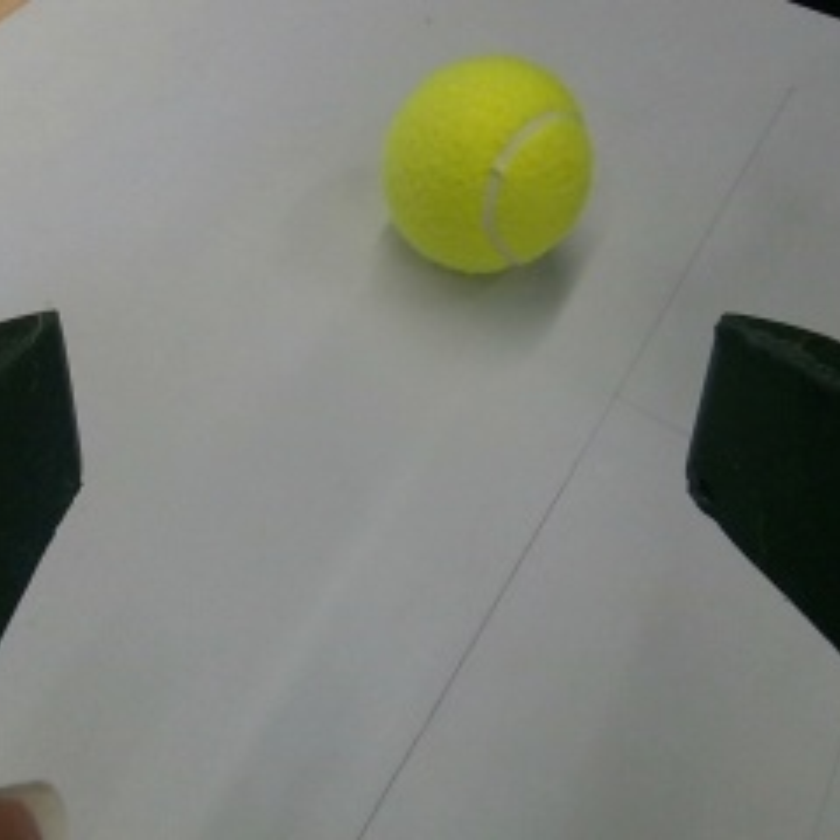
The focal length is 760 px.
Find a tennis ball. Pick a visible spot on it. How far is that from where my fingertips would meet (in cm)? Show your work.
Where the fingertips would meet: at (369, 387), depth ≈ 10.8 cm
Tennis ball: at (488, 155), depth ≈ 21.5 cm
Forward = object depth - fingertip depth = 21.5 - 10.8 = 10.7 cm
Right of the fingertips ≈ 3.8 cm
Down from the fingertips ≈ -7.0 cm
Total distance = sqrt(forward^2 + right^2 + down^2) = sqrt(10.7^2 + 3.8^2 + (-7.0)^2) = 13.3 cm
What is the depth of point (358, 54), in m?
0.326
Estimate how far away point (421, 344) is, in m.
0.252
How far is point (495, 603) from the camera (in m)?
0.210
